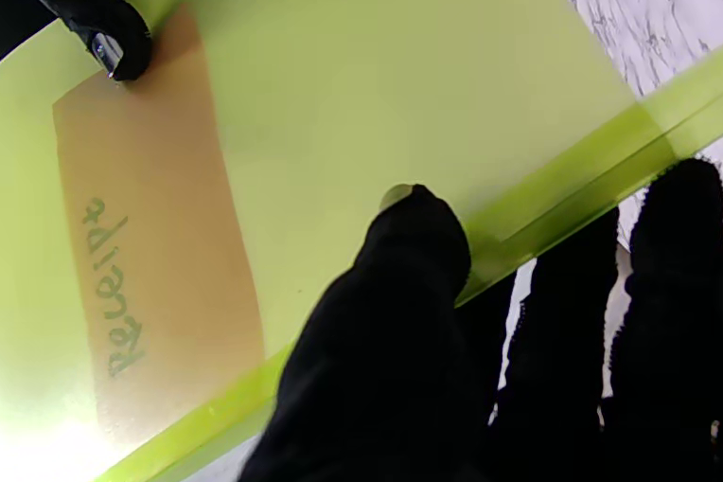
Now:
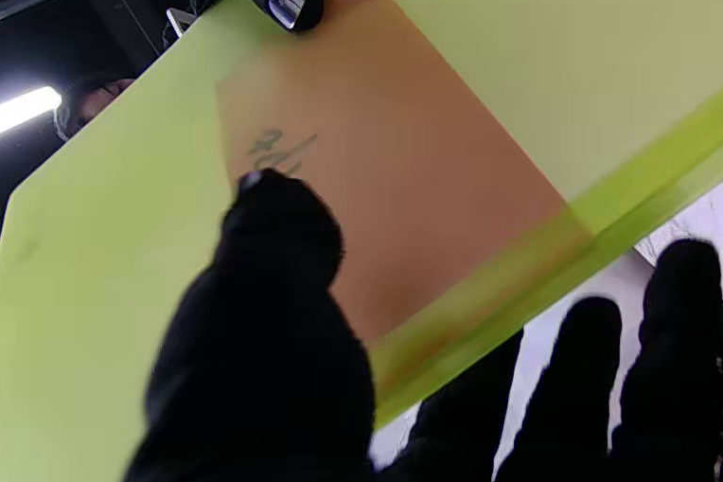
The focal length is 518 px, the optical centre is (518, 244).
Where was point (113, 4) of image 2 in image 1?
out of view
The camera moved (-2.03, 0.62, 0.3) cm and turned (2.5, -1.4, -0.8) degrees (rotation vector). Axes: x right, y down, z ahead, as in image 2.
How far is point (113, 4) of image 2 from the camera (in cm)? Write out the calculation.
Match in image 1: out of view, so can't triangulate
Depth ≈ 458.3 cm
